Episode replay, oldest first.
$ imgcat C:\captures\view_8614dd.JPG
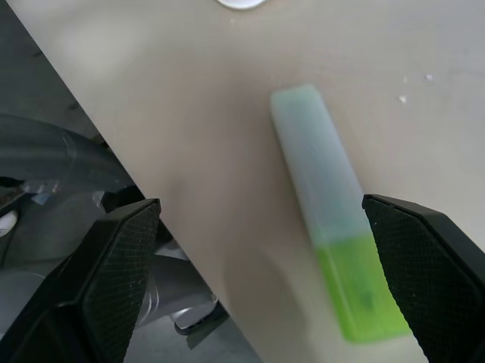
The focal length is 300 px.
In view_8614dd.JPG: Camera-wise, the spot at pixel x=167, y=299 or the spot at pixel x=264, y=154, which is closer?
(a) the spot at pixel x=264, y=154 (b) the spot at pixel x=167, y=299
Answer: (a)
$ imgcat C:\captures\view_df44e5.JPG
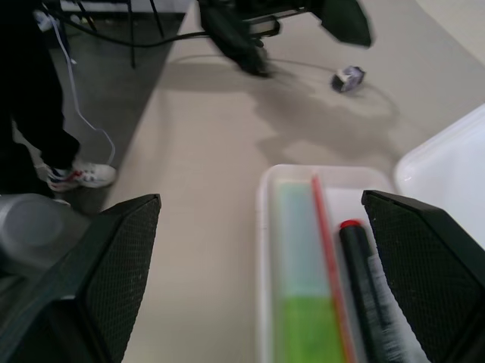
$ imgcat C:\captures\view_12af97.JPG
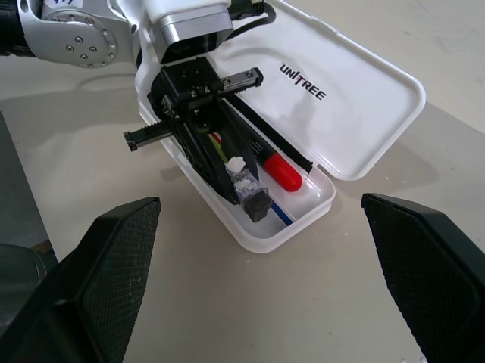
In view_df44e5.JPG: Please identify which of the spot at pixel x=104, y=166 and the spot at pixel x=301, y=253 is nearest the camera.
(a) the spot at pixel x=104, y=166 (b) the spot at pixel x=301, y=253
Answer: (b)
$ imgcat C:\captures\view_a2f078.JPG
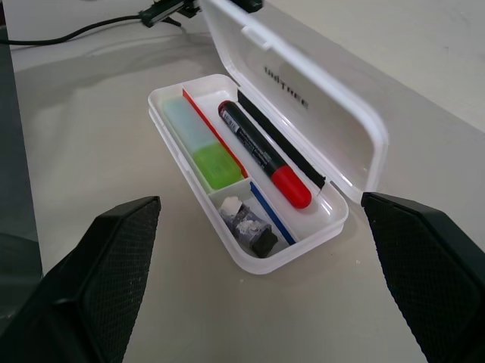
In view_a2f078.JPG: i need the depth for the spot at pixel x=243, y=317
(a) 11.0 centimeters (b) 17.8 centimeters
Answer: (b)
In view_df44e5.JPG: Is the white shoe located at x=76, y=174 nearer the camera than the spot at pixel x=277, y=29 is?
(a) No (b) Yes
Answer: (a)
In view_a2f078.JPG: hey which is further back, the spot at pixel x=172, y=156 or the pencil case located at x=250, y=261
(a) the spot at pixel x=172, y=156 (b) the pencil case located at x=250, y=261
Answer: (a)
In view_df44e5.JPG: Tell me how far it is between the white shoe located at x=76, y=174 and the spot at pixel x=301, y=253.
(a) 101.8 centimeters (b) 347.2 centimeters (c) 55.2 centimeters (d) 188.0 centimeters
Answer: (a)
